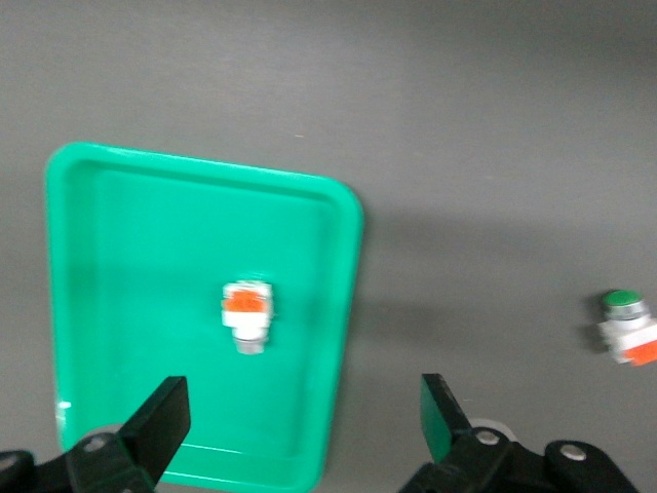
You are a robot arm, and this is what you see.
Question: Along the direction of approach, how far does the green tray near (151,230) lie ahead of the tips? Use m. Use a full sentence.
Answer: The forward offset of the green tray from the gripper's fingertips along the gripper's pointing direction is 0.205m.

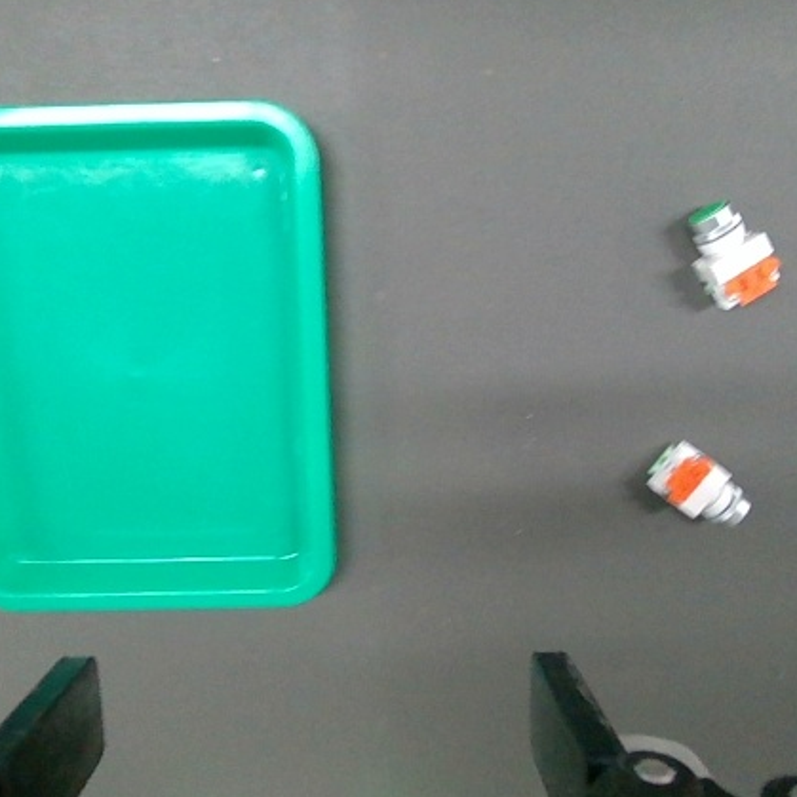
Question: Along the direction of approach, how far does the green tray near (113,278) lie ahead of the tips? Use m. Use a full sentence.
Answer: The forward offset of the green tray from the gripper's fingertips along the gripper's pointing direction is 0.331m.

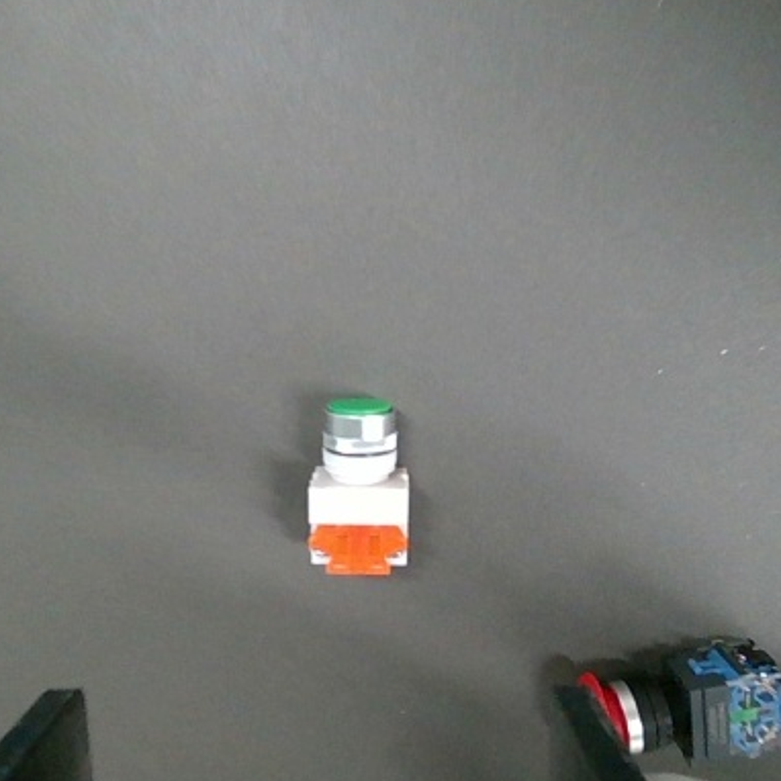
Question: Along the direction of approach, how far does the orange block lie ahead of the tips? Use m. Use a full sentence.
Answer: The forward offset of the orange block from the gripper's fingertips along the gripper's pointing direction is 0.132m.

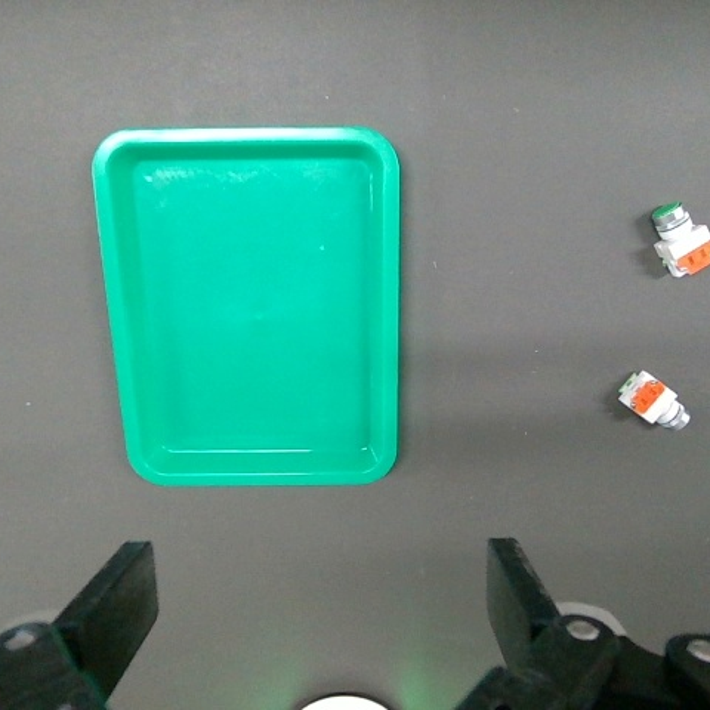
Question: Along the direction of approach, how far does the green tray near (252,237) lie ahead of the tips? Use m. Use a full sentence.
Answer: The forward offset of the green tray from the gripper's fingertips along the gripper's pointing direction is 0.379m.

